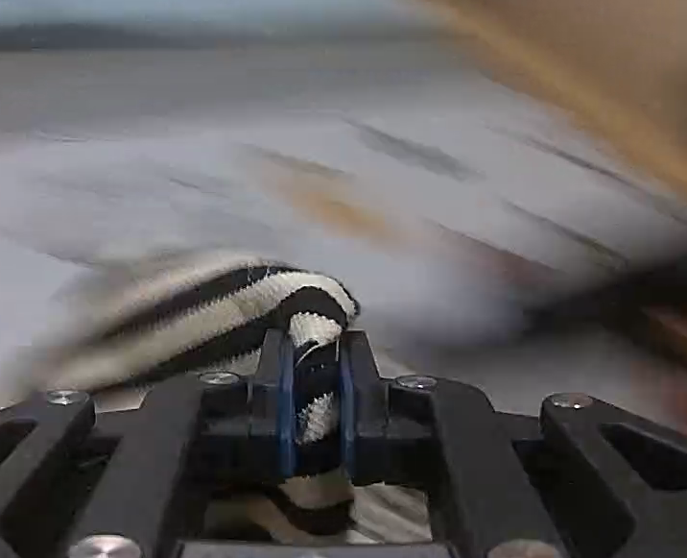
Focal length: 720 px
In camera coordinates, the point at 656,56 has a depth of one hundred twenty-four centimetres.
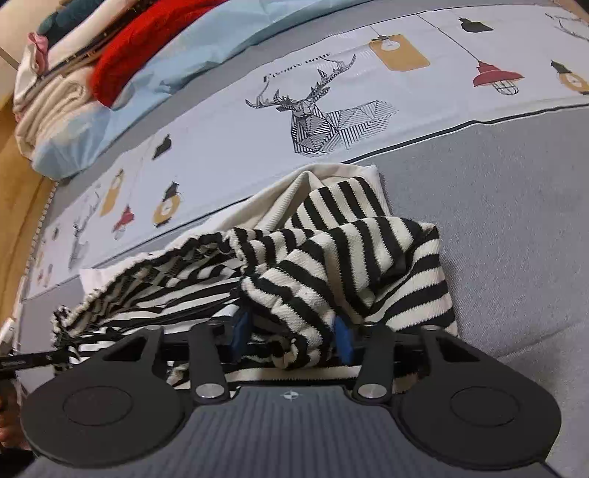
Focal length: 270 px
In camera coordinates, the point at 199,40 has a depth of fifty-four centimetres.
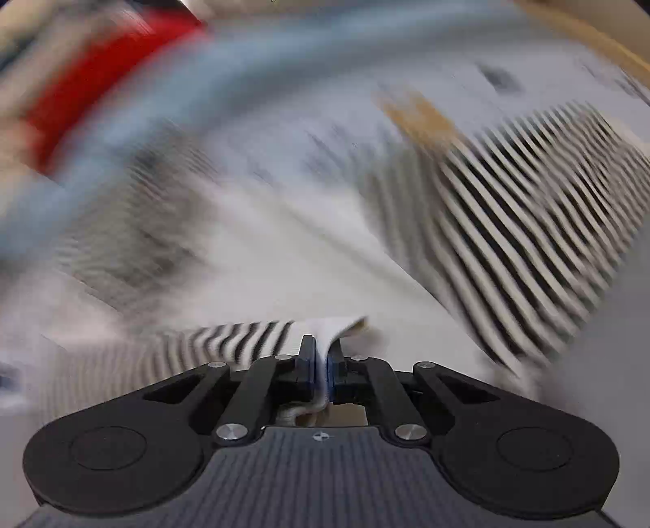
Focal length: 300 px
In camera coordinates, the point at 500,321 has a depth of eighteen centimetres.
